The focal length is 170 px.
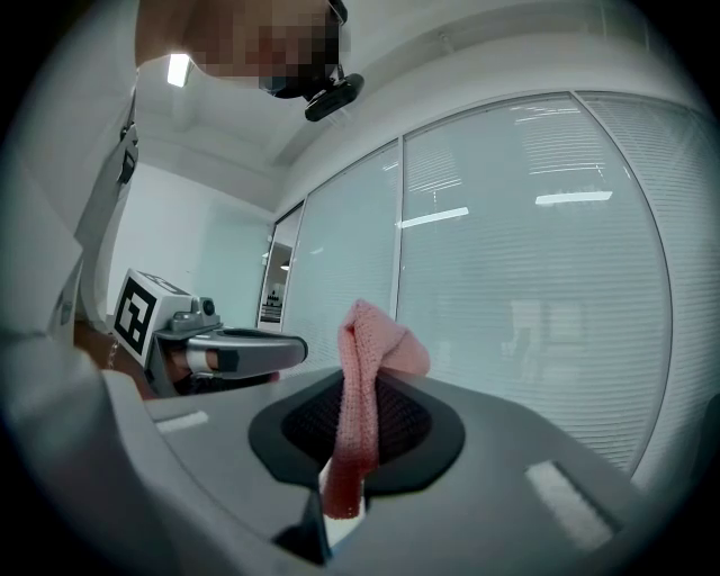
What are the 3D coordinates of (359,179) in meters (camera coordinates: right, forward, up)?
(-0.013, 1.082, 0.715)

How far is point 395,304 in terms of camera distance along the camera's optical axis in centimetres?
71.3

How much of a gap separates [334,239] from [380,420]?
3.655 ft

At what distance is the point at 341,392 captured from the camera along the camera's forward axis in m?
0.086

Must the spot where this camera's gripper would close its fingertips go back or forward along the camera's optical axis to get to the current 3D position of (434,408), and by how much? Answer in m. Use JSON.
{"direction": "back", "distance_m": 0.054}

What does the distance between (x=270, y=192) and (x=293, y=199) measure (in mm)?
725

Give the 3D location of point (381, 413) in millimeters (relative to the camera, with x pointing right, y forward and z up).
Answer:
(11, 78, -71)

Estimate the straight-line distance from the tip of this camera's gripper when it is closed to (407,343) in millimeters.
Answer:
48

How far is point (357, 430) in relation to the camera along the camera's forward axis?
73 mm

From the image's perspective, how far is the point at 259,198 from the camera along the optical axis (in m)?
2.069

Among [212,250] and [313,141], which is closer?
[212,250]

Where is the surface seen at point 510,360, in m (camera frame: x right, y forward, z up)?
(0.467, 0.405, -0.247)

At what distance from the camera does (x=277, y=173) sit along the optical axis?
7.370ft

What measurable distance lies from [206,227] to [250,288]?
37.71 inches

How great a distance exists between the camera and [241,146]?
182.0 cm

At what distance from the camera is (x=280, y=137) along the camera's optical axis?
1827 mm

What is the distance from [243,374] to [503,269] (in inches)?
26.82

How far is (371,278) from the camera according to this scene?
32.87 inches

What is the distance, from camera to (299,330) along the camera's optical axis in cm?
118.6

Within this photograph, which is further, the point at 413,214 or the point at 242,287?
the point at 242,287

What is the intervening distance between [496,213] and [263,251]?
95.90 inches

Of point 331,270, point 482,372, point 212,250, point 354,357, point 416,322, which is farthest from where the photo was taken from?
point 212,250

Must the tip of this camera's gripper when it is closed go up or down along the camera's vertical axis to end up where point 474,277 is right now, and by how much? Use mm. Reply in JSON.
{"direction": "up", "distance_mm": 69}

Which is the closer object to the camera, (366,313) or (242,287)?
(366,313)

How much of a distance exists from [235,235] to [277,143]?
1.467 meters

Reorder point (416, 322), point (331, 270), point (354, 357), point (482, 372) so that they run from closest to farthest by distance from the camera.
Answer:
point (354, 357)
point (482, 372)
point (416, 322)
point (331, 270)

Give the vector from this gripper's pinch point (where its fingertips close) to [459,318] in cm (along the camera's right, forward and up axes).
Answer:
(35.1, 43.5, -7.7)
